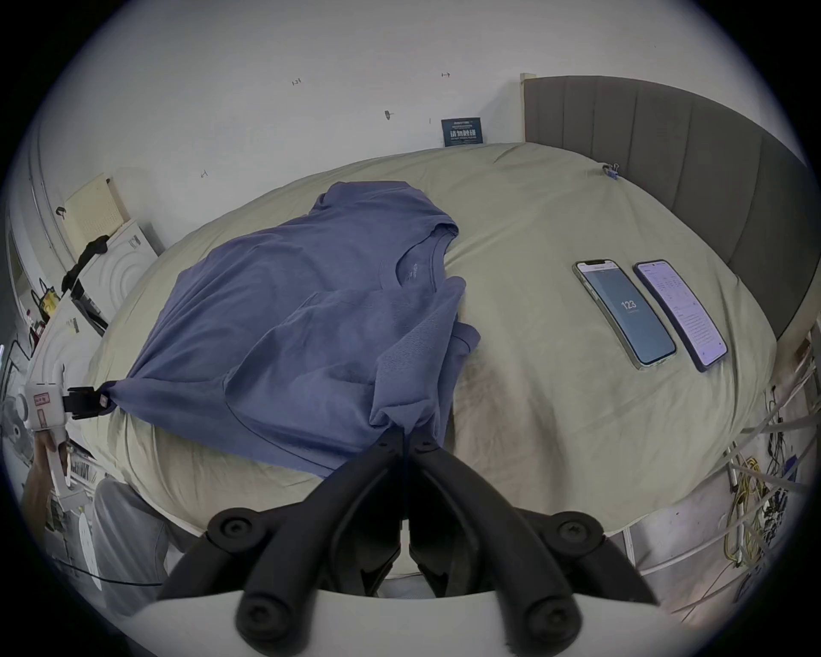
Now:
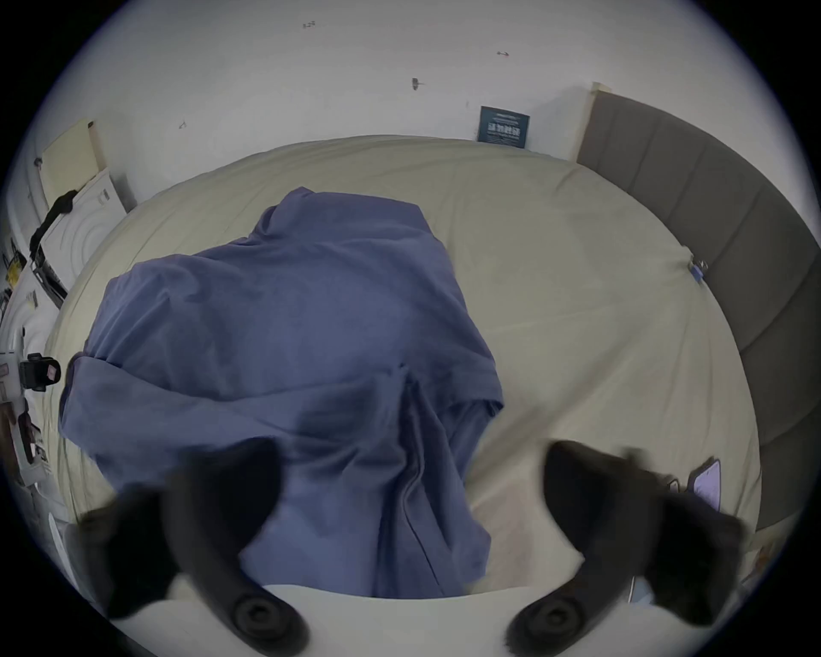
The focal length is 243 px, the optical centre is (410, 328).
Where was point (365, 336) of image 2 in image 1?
[390, 224]
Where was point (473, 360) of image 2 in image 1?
[441, 217]
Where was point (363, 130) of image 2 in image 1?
[356, 158]
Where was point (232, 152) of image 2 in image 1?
[252, 192]
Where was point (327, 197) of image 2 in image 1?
[356, 183]
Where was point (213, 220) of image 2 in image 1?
[270, 220]
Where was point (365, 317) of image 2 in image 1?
[389, 219]
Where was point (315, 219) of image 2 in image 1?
[351, 194]
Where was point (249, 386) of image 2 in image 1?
[333, 252]
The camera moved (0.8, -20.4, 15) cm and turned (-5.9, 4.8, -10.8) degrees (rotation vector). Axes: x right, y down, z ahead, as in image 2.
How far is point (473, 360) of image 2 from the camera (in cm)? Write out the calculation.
In image 1: (441, 217)
Lens distortion: too large to triangulate
Depth by eye ≈ 15.8 cm
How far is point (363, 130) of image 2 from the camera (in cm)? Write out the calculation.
In image 1: (356, 158)
Lens distortion: too large to triangulate
Depth by eye ≈ 64.9 cm
